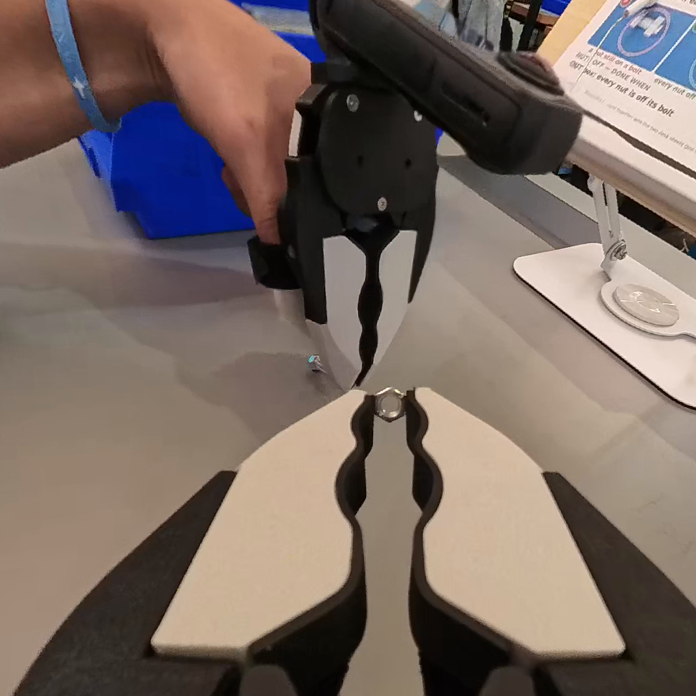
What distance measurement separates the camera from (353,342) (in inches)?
10.05

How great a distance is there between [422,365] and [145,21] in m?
0.23

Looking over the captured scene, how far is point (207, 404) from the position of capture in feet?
0.93

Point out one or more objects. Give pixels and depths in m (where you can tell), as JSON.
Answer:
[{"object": "small silver hex nut", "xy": [386, 404]}, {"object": "white stand", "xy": [666, 319], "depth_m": 0.405}, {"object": "blue box", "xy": [179, 175], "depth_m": 0.389}]

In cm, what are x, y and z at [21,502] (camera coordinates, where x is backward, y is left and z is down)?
(-22.2, 14.9, 7.5)

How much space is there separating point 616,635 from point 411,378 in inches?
10.52

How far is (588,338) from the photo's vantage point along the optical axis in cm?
38.8

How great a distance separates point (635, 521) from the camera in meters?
0.24

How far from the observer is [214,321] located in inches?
13.52

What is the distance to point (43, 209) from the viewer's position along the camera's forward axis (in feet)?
1.39

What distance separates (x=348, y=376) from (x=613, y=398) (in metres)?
0.21

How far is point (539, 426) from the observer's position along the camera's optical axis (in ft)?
0.98

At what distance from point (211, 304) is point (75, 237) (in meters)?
0.13

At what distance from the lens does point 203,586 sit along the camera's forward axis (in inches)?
2.67

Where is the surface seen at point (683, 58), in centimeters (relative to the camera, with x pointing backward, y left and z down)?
(-32.7, -22.5, -18.5)
